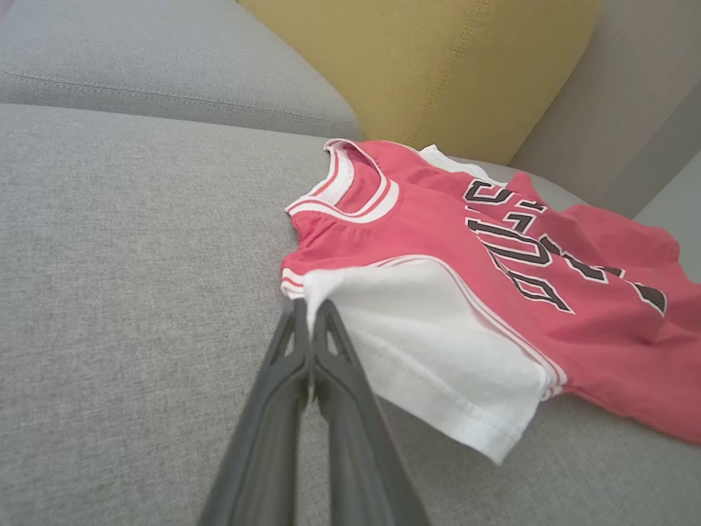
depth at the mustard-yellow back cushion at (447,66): 56.9 cm.
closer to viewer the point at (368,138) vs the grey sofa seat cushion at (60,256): The grey sofa seat cushion at (60,256).
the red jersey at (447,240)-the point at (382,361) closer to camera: The point at (382,361).
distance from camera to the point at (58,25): 42.5 cm.
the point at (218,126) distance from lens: 32.0 cm.
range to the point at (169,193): 20.7 cm.
